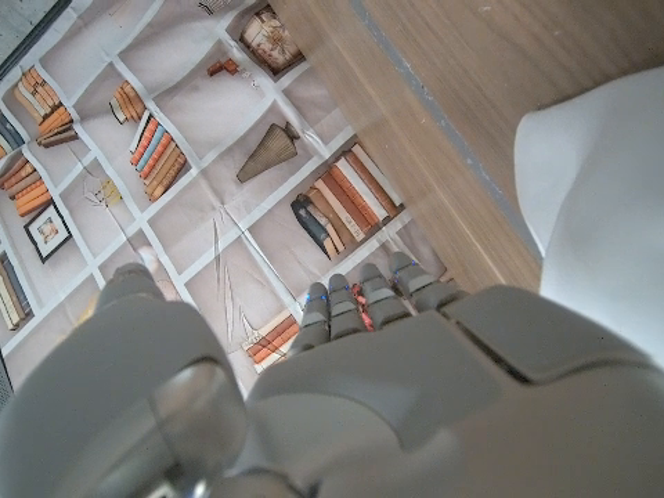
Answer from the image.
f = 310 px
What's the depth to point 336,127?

56.1 cm

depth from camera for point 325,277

52.3 cm

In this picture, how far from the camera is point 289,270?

53.4 cm

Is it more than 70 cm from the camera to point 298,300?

no

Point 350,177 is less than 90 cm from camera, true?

yes

